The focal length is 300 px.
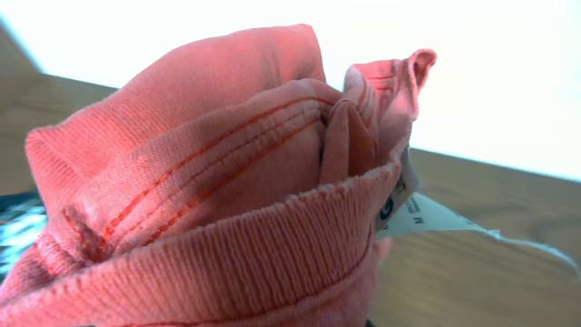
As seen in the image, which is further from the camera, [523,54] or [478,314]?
[478,314]

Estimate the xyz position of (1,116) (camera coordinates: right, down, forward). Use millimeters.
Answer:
(-468, -76, 469)

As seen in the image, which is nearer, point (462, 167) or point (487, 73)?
point (487, 73)

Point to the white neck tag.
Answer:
(427,213)

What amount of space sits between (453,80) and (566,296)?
288mm

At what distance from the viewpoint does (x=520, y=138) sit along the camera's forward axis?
15.41 inches

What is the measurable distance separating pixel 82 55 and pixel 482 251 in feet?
2.211

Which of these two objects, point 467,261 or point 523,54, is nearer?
point 523,54

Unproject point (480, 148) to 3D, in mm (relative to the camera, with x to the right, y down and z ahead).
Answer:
(272, -23, 425)

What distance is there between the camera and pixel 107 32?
435 millimetres

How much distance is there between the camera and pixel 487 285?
350 millimetres

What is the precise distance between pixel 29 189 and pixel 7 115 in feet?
0.549

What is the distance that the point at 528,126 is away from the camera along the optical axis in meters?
0.373

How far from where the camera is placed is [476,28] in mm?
296

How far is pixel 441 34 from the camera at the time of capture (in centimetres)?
31.0

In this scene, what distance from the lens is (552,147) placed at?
392 mm

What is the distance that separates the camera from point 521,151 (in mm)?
408

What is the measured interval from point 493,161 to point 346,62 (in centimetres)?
27.4
